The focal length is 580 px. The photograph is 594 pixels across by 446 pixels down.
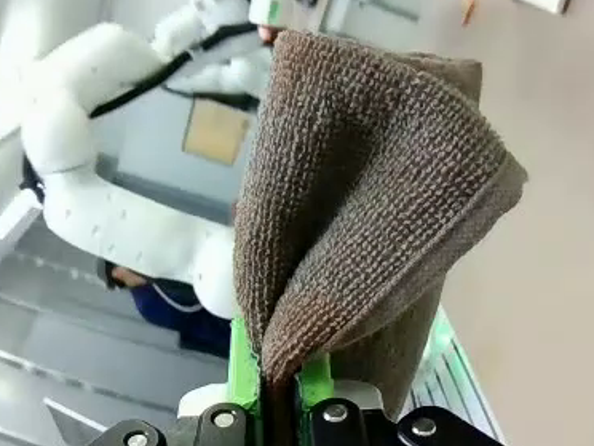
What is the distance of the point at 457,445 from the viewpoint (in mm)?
93

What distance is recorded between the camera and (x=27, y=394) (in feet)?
10.63

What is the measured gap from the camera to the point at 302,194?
0.12 metres

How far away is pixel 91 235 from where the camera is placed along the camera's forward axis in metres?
0.80

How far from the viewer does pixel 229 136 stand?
320.5cm

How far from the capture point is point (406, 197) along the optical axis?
0.11 m

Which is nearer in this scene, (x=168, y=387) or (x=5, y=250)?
(x=168, y=387)

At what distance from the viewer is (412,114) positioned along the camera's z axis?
0.350 ft

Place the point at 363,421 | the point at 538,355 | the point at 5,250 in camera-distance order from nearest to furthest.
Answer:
1. the point at 363,421
2. the point at 538,355
3. the point at 5,250

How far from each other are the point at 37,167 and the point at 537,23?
696 millimetres

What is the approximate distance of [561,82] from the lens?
493 mm

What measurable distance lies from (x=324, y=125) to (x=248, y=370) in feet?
0.17

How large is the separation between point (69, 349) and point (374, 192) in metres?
4.01

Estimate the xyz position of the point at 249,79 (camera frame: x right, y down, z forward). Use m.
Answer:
(-0.187, -0.577, 2.296)

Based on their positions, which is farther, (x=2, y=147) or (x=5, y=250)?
(x=5, y=250)

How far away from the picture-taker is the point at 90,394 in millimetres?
3455

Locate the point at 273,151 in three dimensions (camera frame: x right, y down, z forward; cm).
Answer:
(-0.5, -1.4, 11.4)

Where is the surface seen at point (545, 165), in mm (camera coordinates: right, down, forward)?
(225, -49, 494)

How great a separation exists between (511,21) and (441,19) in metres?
0.23

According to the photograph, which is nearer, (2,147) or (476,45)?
(476,45)

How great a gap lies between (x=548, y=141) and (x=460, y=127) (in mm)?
443

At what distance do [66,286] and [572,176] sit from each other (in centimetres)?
433.8

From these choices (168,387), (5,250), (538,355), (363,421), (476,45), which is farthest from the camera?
(5,250)
